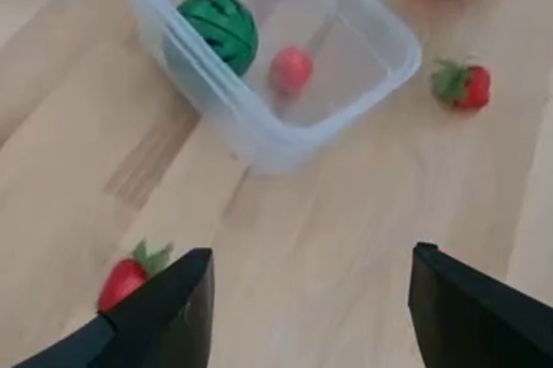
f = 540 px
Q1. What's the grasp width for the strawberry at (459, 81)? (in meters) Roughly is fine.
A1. Roughly 0.04 meters.

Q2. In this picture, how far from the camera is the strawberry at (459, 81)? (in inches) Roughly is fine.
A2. About 16 inches.

